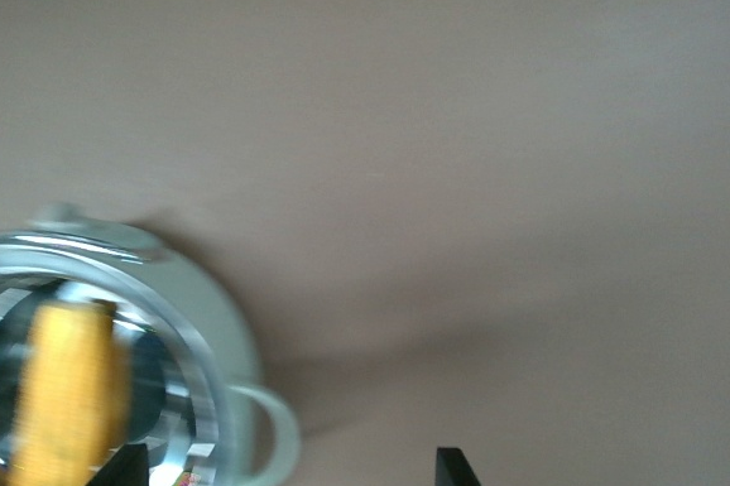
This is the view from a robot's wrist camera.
The lateral offset of the corn at pixel column 67, row 393 from the gripper fingertips is 164 mm left.
The axial distance from the jaws to the corn at pixel column 67, row 393 is 161 mm.
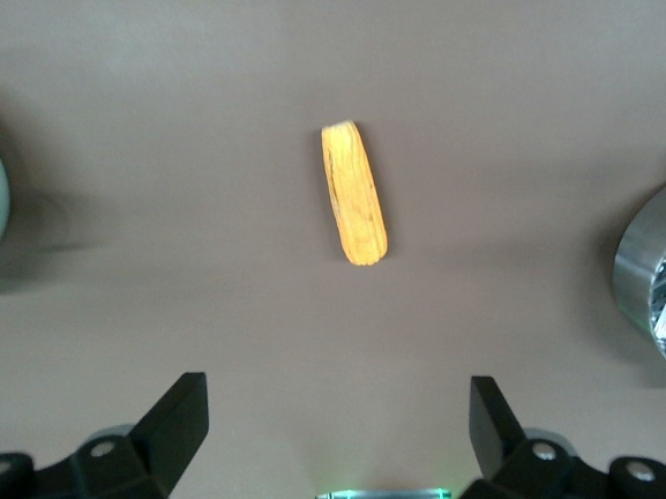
The axial distance from the jaws to the corn is 306 mm.
